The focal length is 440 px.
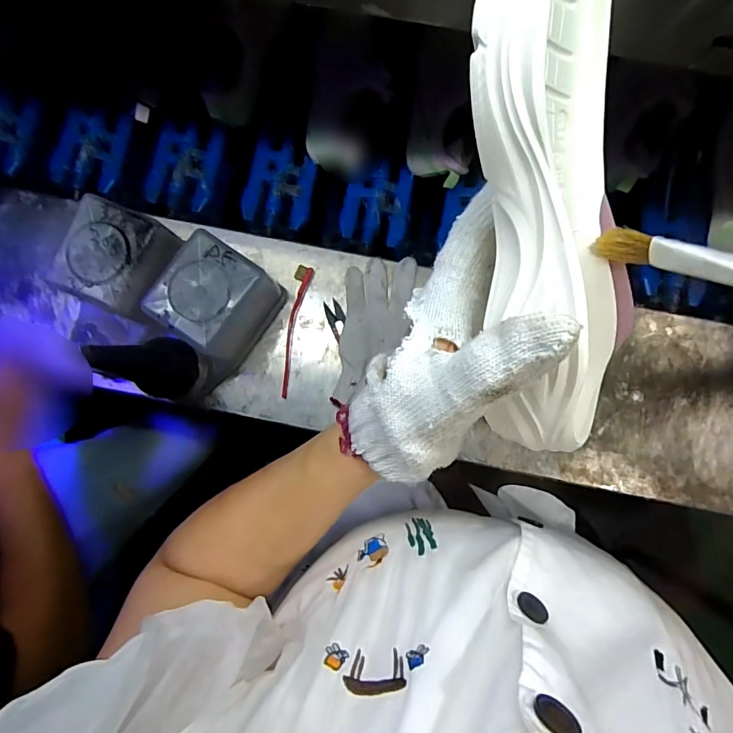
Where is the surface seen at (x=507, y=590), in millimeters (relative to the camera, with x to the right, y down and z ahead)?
(78, 124, 247)

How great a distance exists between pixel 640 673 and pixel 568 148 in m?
0.255

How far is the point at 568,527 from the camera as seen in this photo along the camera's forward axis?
43.4 centimetres

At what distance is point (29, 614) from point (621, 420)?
2.323 feet

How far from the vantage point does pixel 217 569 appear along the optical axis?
28.1 centimetres

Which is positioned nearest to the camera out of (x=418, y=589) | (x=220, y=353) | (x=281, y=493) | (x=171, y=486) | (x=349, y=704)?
(x=349, y=704)

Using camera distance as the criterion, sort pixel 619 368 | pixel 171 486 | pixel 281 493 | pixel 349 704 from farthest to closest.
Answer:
pixel 171 486
pixel 619 368
pixel 281 493
pixel 349 704

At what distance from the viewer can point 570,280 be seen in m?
0.165

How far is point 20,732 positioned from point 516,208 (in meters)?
0.243

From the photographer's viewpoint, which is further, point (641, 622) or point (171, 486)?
point (171, 486)

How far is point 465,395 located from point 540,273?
56 millimetres

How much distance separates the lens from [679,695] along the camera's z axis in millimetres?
210

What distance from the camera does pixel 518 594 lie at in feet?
0.801

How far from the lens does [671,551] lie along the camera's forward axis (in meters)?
1.222

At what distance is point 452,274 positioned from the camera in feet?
0.688

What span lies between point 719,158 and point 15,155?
3.198 ft

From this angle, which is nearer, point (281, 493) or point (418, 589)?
point (418, 589)

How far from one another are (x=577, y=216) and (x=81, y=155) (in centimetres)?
68.4

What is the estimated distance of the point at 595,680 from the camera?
0.216m

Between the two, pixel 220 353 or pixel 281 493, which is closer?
pixel 281 493

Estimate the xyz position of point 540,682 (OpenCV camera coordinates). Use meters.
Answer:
(0.071, 0.128, 0.181)

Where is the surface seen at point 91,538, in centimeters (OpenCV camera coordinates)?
(-38.3, 23.9, 62.4)

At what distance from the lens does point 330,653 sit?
8.01 inches
